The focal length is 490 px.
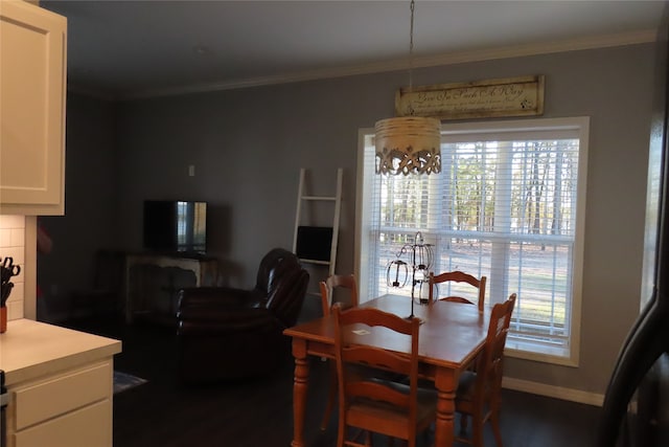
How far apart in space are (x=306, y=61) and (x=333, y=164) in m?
0.92

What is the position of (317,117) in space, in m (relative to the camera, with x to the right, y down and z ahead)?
(-0.16, -0.97, 4.45)

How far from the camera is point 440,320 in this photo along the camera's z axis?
278 cm

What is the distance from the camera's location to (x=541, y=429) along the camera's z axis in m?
3.04

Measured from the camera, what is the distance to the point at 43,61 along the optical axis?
182cm

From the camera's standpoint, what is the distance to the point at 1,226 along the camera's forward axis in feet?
6.32

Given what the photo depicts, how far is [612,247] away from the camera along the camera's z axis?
337 centimetres

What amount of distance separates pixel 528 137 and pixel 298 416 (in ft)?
8.47

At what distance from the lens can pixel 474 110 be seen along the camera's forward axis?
3.71 m

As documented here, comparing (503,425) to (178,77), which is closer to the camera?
(503,425)

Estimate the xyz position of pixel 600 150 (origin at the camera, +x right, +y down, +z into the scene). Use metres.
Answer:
(1.85, -0.51, 3.37)

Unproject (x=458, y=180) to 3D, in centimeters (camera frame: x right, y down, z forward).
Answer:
(101, -35, 396)

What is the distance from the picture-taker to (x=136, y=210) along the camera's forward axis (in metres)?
5.75

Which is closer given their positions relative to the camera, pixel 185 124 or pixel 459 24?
pixel 459 24

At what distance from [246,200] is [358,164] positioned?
4.29 feet

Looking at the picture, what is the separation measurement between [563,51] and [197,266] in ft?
12.2

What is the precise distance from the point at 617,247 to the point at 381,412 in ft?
7.14

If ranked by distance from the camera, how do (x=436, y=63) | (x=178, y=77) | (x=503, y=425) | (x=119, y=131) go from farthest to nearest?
(x=119, y=131), (x=178, y=77), (x=436, y=63), (x=503, y=425)

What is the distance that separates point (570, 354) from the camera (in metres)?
3.52

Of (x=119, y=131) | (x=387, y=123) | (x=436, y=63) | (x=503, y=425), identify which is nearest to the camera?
(x=387, y=123)

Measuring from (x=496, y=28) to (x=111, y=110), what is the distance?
4521mm

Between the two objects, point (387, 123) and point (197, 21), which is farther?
point (197, 21)

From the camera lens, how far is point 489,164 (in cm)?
384
